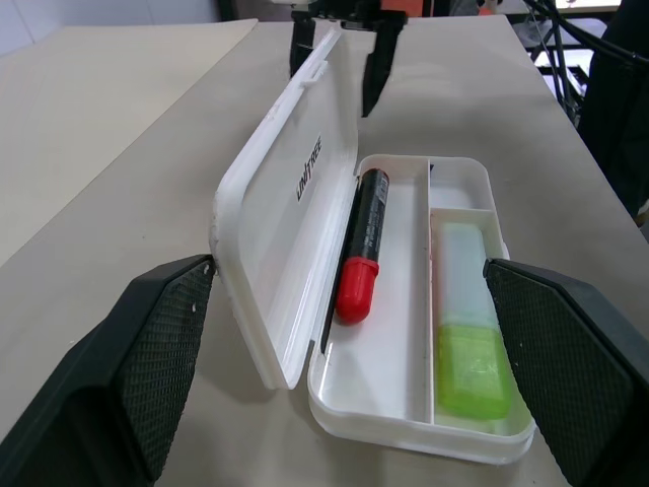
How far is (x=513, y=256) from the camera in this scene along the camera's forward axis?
0.214 meters

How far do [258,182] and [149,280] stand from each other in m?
0.054

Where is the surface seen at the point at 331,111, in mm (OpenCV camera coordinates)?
(4, -73, 219)

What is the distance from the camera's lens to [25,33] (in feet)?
1.889

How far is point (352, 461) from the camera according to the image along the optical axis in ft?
0.474

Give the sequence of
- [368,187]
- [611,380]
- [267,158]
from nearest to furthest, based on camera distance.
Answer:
1. [611,380]
2. [267,158]
3. [368,187]

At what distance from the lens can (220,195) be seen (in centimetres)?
10.0

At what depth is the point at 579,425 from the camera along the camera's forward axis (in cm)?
6.6

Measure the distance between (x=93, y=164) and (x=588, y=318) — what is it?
1.190 ft

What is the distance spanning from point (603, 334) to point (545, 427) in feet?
0.080

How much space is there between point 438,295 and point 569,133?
0.709 ft

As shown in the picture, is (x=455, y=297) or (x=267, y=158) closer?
(x=267, y=158)

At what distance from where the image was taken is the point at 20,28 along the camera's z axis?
22.37 inches

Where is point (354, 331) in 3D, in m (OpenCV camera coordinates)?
(0.014, 0.039, 0.183)

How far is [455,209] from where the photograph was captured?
0.742ft

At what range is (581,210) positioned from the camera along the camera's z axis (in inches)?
9.38

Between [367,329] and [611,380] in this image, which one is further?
[367,329]

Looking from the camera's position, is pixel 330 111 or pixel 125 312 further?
pixel 330 111

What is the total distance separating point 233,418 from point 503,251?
0.495 feet

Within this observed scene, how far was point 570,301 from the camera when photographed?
0.071 metres

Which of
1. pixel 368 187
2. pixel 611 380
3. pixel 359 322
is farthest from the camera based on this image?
pixel 368 187

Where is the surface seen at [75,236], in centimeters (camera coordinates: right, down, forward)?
(-16.2, -0.5, 26.0)

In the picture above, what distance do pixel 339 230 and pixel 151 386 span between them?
16.3 cm
